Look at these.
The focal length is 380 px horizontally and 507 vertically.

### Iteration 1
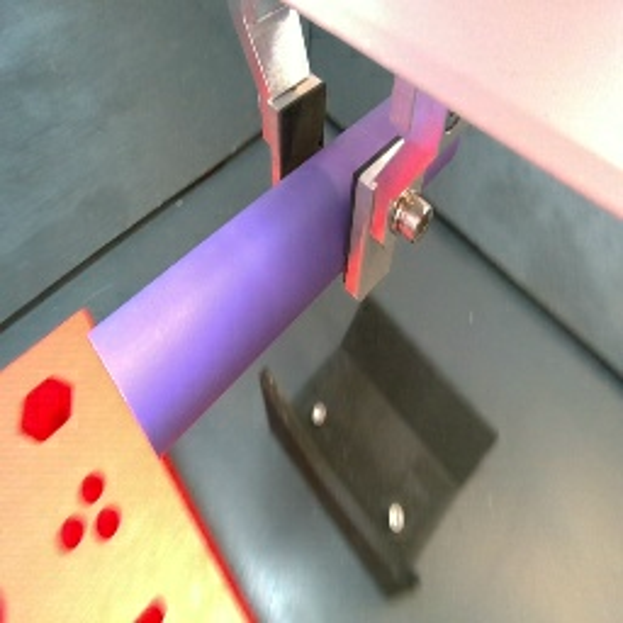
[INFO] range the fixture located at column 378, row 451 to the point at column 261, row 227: 0.19 m
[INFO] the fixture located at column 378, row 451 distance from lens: 0.28 m

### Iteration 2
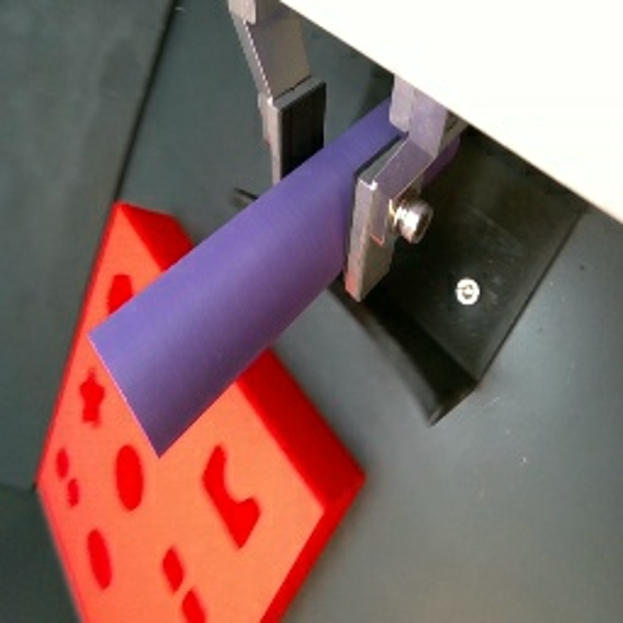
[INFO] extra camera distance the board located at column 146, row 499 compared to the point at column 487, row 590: 0.07 m
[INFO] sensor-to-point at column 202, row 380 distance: 0.12 m
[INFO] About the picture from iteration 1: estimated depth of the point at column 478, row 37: 0.06 m
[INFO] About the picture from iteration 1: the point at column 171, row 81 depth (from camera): 0.37 m
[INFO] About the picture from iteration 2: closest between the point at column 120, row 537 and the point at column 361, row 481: the point at column 361, row 481
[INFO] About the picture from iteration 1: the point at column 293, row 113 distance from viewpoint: 0.15 m
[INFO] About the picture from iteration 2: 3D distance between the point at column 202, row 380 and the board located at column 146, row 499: 0.18 m
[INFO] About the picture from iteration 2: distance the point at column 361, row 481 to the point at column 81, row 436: 0.24 m
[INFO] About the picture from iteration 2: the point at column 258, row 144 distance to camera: 0.27 m
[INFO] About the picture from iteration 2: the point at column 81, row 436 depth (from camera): 0.31 m
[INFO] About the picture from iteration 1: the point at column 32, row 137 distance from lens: 0.32 m
